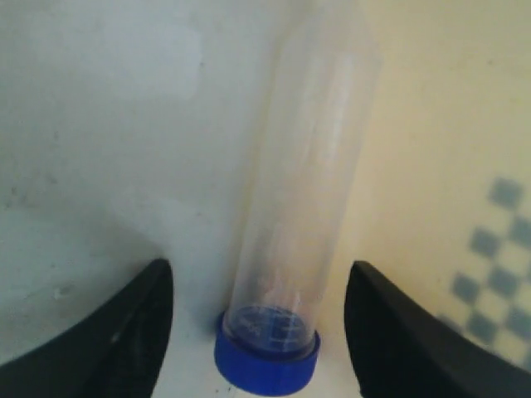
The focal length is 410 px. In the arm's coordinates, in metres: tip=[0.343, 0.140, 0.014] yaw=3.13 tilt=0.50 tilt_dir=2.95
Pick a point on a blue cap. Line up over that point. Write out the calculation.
Blue cap: pixel (260, 375)
Spot straight below the gripper: (235, 257)
Offset right in the picture ≈ -0.003 m
Offset up in the picture ≈ -0.025 m
Picture right, in the arm's axes = (cos(yaw), sin(yaw)) = (cos(3.13), sin(3.13)) = (-1.000, 0.012)
Picture up, in the arm's axes = (-sin(yaw), cos(yaw)) = (-0.012, -1.000)
Move = offset right × picture right + offset up × picture up = -0.003 × (-1.000, 0.012) + (-0.025) × (-0.012, -1.000) = (0.003, 0.025) m
Target = tip + move = (0.343, 0.140) + (0.003, 0.025) = (0.346, 0.165) m
Length of the move = √(0.003² + 0.025²) = 0.025 m
Already lined up (within 0.02 m)? 0.025 ≥ 0.02, so no
